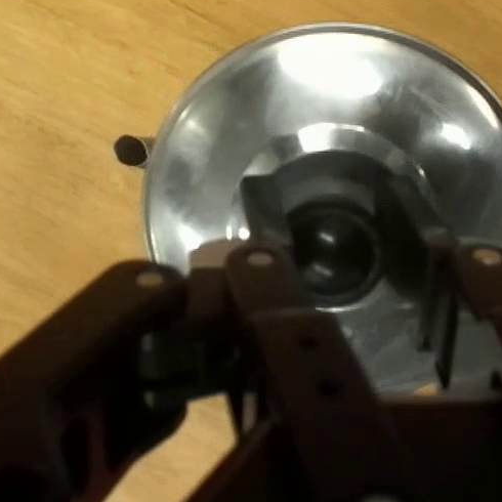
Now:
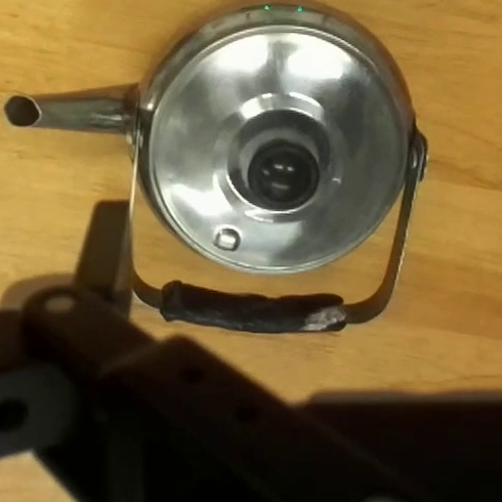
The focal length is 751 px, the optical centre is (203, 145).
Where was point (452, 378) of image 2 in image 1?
out of view
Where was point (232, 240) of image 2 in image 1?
moved
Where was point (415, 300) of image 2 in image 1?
out of view
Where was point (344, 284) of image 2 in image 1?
hidden
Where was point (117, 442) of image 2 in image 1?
on the gripper
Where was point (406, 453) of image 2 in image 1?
on the gripper
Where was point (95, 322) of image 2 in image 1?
on the gripper
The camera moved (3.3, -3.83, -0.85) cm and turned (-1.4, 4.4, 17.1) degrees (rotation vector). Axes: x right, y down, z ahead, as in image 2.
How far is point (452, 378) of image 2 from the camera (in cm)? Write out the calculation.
Match in image 1: out of view, so can't triangulate
Estimated depth ≈ 38.9 cm
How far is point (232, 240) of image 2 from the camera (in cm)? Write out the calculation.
Match in image 1: it moved, so can't triangulate
Estimated depth ≈ 28.4 cm
